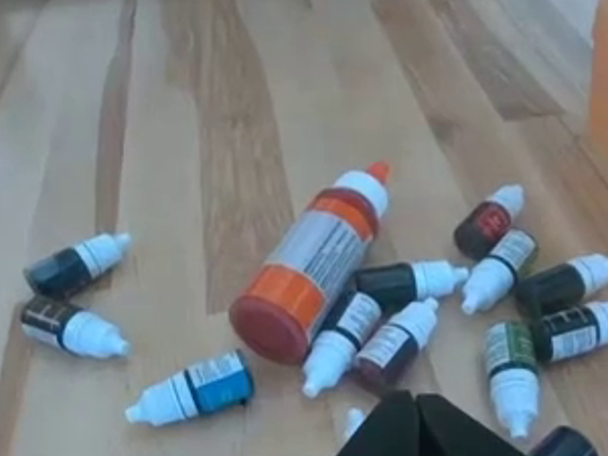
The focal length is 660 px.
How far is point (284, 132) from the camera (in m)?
0.387
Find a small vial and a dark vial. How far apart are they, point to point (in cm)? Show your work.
Small vial: pixel (57, 323), depth ≈ 26.9 cm
Dark vial: pixel (481, 230), depth ≈ 29.9 cm
Gap across the image ≈ 18.4 cm
Depth gap = 29.9 − 26.9 = 3.0 cm
Distance = √(gap across the image² + depth gap²) = √(18.4² + 3.0²) = 18.6 cm
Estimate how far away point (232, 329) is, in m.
0.286
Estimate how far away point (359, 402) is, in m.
0.258
